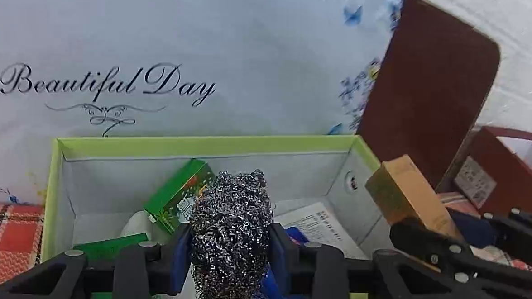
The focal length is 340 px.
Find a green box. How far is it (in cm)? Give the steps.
Location: (170, 205)
Edges: (156, 221), (210, 169)
Size in the image = sqrt((210 - 156)**2 + (221 - 169)**2) = 75 px
True size ~ 6.0 cm
Depth = focal length * true size / size in the image = 340 * 6.0 / 75 = 27.2 cm
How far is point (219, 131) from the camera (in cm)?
28.8
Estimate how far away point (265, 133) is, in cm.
30.1
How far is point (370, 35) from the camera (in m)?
0.264
